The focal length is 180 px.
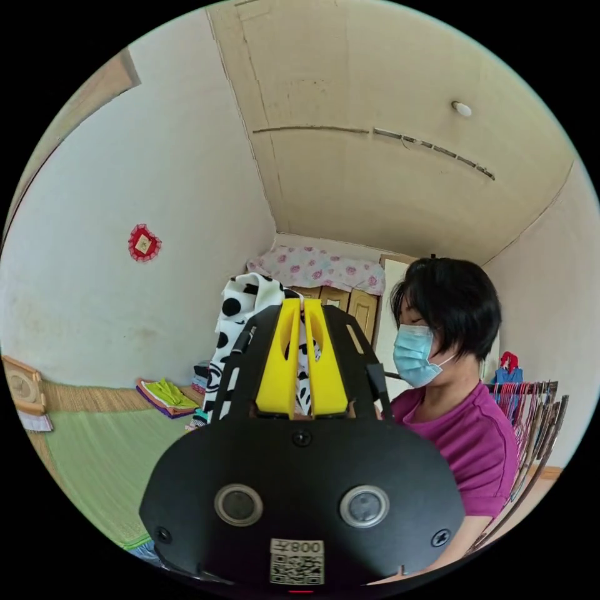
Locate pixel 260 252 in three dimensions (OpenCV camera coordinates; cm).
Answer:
(-68.4, -86.4, 282.3)

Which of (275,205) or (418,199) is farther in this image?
(275,205)

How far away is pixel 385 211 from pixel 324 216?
90.6 cm

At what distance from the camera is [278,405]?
0.061m

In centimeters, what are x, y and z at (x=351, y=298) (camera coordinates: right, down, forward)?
(62.3, -7.6, 214.8)

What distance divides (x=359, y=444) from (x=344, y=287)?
7.088ft

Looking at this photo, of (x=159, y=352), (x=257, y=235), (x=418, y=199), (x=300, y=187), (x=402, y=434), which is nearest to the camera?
(x=402, y=434)

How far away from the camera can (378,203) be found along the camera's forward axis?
192.9 cm

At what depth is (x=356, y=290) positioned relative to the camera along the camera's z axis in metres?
2.153

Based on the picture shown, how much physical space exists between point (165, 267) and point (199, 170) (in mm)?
956

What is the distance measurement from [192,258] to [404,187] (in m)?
2.473

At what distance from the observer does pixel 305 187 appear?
2042mm

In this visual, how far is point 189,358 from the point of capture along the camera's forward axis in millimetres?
1757

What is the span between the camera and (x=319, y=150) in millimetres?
1472

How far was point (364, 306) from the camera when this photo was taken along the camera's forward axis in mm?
2117

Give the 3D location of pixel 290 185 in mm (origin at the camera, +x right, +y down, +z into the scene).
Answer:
(-156, -1612, 2060)

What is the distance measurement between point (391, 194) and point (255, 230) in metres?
1.953

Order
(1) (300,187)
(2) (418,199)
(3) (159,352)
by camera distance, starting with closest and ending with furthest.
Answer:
(3) (159,352), (2) (418,199), (1) (300,187)

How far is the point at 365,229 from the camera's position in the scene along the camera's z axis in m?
2.451

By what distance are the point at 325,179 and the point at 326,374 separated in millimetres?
2378

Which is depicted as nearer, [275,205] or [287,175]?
[287,175]

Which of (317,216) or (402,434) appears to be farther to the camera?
(317,216)

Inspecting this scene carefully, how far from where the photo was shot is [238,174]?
1675mm
